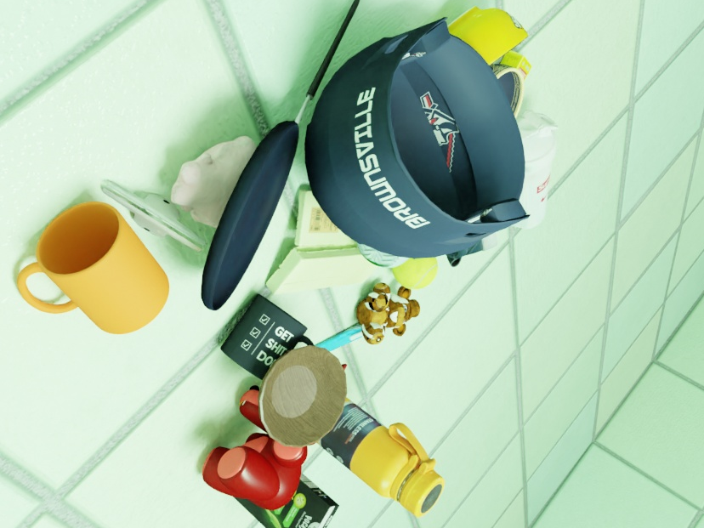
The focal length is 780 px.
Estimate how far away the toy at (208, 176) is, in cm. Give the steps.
Opposite edges: (245, 135), (201, 223)
True size ≈ 9.3 cm
Size in the image = sqrt((245 - 201)^2 + (223 - 135)^2) = 98 px
Distance from the camera = focal length * true size / size in the image = 780 * 9.3 / 98 = 74.0 cm
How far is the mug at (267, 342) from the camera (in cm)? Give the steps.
Opposite edges: (250, 299), (312, 344)
True size ≈ 9.0 cm
Size in the image = sqrt((312 - 250)^2 + (344 - 299)^2) = 77 px
Distance from the camera = focal length * true size / size in the image = 780 * 9.0 / 77 = 91.2 cm
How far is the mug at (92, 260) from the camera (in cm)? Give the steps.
Opposite edges: (39, 236), (164, 307)
True size ≈ 12.4 cm
Size in the image = sqrt((164 - 39)^2 + (307 - 236)^2) = 144 px
Distance from the camera = focal length * true size / size in the image = 780 * 12.4 / 144 = 67.2 cm
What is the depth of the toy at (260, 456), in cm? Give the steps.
Opposite edges: (258, 388), (205, 483)
True size ≈ 13.7 cm
Size in the image = sqrt((258 - 205)^2 + (483 - 388)^2) = 109 px
Distance from the camera = focal length * true size / size in the image = 780 * 13.7 / 109 = 98.0 cm
